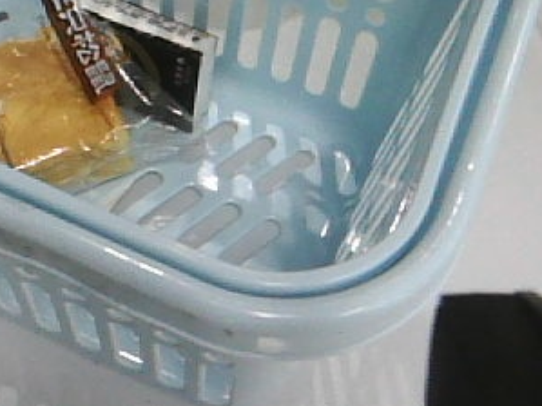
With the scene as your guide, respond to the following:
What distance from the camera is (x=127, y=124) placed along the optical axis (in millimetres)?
424

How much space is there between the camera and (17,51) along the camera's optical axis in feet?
1.364

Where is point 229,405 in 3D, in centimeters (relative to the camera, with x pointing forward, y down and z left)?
(38.6, 8.5, 1.8)

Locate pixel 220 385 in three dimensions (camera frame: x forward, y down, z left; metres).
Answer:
(0.358, 0.071, 0.020)

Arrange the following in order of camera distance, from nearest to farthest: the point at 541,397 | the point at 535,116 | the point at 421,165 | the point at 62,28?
the point at 541,397, the point at 421,165, the point at 62,28, the point at 535,116

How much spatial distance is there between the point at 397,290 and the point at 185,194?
8.98 inches

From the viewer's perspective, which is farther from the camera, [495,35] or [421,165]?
[495,35]

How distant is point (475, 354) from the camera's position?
10.5 cm

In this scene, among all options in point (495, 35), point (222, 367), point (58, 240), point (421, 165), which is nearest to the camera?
point (58, 240)

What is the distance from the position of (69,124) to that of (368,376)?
0.180 metres

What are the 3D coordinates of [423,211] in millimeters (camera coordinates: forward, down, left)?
(250, 2, -41)

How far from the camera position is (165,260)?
231mm

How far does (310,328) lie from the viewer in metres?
0.230

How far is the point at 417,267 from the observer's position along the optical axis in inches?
9.42

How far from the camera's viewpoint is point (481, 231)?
0.468 metres

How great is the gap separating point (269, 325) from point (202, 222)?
8.58 inches

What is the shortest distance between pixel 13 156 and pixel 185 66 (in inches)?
3.66

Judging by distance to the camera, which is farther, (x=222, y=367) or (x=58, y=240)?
(x=222, y=367)

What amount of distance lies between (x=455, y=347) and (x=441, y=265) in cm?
13.5

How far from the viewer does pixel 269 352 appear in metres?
0.236

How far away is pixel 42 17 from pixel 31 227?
22.5 cm

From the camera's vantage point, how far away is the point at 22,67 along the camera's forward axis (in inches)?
16.31

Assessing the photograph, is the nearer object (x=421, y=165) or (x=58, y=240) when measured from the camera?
(x=58, y=240)
